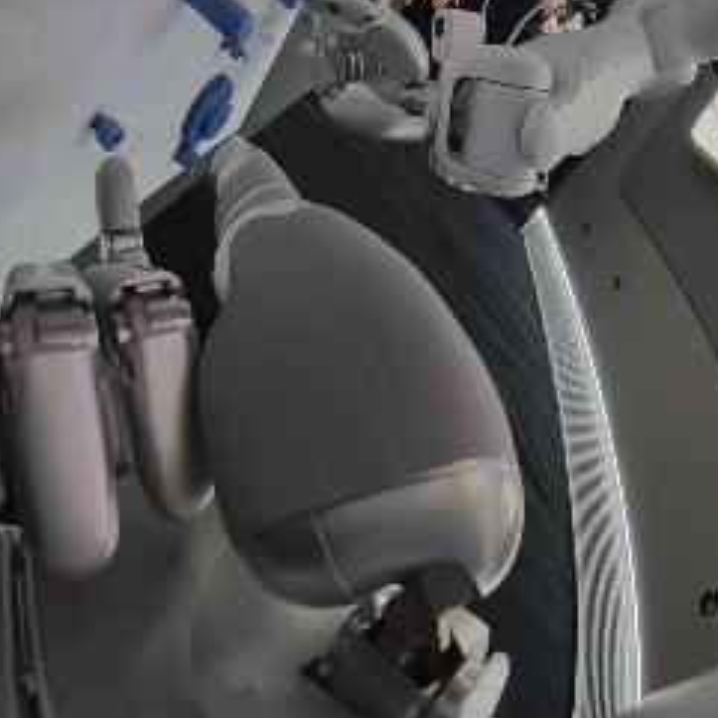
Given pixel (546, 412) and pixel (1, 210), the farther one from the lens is pixel (546, 412).
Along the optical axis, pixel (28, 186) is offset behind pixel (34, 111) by 0.024 m.
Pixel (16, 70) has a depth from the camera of 0.083 m.
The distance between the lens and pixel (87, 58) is 0.113 m.
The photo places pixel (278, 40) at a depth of 0.354 m.
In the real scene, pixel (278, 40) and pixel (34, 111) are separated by 0.318 m, point to point.
